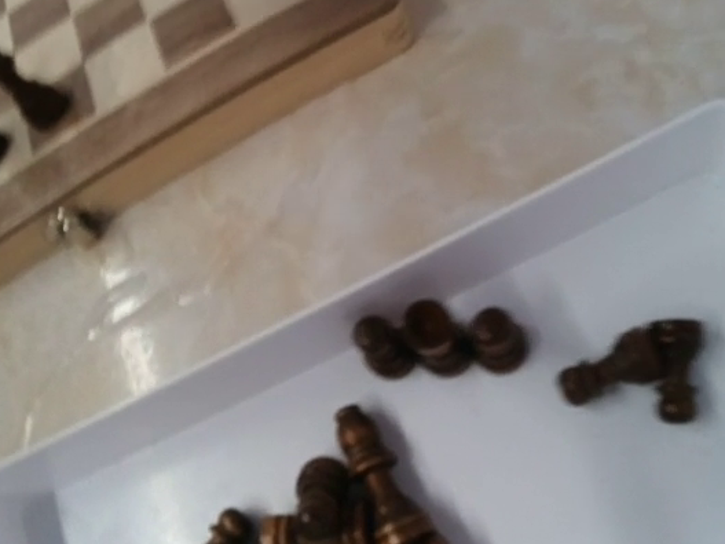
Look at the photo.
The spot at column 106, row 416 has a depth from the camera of 18.8 centimeters.
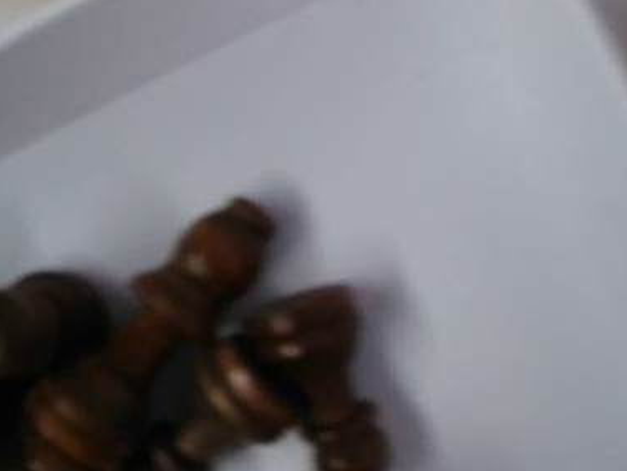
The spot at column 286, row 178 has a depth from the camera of 12.5 centimeters.
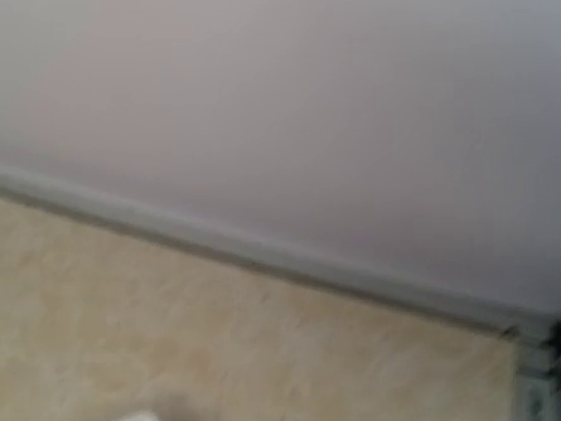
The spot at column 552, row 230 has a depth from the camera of 47.3 centimeters.
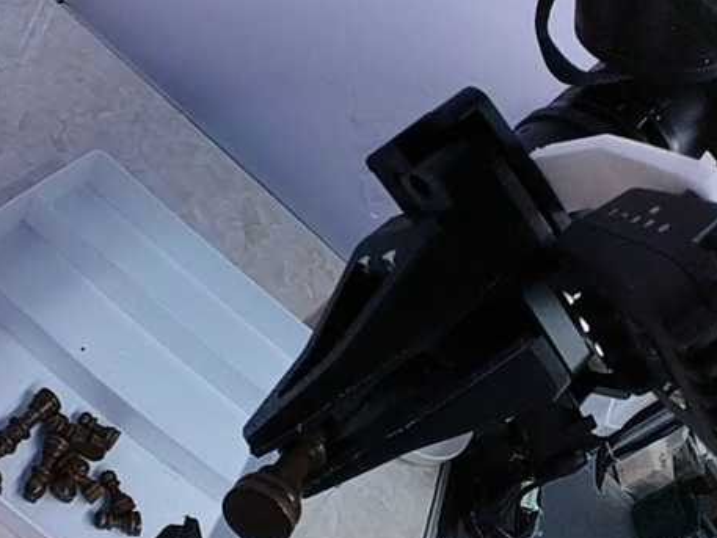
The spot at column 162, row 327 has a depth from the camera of 37.8 centimeters.
